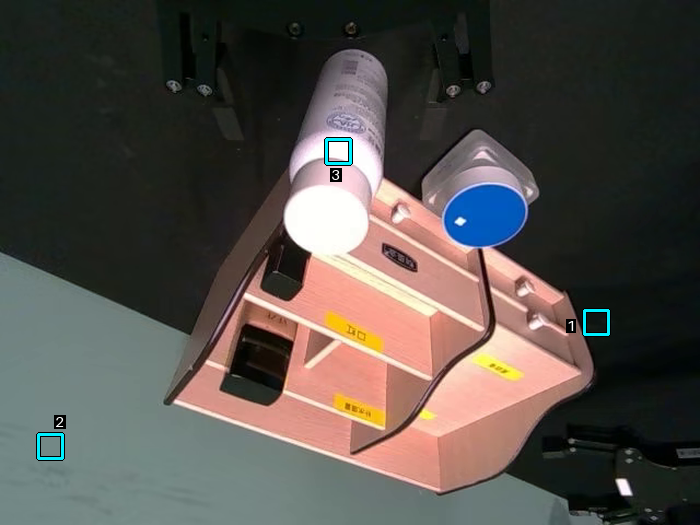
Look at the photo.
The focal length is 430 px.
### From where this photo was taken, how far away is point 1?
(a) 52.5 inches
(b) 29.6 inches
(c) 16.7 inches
c

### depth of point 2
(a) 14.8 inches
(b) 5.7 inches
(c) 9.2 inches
a

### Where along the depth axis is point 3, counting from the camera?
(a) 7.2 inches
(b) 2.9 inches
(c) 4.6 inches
a

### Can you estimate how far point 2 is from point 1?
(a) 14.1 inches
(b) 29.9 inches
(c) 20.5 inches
c

